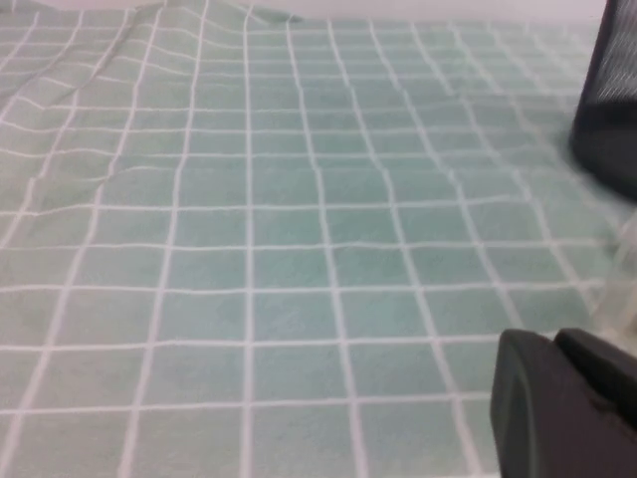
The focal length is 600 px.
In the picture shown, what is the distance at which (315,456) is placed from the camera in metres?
0.255

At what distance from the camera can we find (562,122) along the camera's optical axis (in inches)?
20.53

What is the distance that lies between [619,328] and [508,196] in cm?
12.9

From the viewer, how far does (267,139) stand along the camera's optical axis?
0.477 m

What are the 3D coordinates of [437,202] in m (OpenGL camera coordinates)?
(0.085, 0.031, -0.414)

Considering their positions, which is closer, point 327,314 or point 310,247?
point 327,314

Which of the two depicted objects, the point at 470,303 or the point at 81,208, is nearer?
the point at 470,303

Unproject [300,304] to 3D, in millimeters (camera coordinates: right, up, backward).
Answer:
(-8, -31, -329)

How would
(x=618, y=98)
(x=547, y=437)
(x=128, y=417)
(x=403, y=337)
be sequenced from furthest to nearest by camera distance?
(x=618, y=98), (x=403, y=337), (x=128, y=417), (x=547, y=437)

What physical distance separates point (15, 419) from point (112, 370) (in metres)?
0.044

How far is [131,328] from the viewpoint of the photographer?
30.8 centimetres

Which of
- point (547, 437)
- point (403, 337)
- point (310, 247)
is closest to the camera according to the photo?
point (547, 437)

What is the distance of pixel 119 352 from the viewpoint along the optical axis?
0.967 feet

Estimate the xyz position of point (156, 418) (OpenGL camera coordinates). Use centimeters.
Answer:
(-6.9, -7.5, -26.5)

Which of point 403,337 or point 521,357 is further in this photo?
point 403,337

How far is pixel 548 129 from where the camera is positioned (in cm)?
50.9

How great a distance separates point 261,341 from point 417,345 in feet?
0.263

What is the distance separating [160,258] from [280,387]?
119 millimetres

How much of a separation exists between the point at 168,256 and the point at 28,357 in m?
0.095

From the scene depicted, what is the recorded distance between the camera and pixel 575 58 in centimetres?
65.1

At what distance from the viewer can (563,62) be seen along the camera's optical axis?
25.24 inches

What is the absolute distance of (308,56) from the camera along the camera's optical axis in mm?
625

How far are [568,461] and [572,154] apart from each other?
453 millimetres
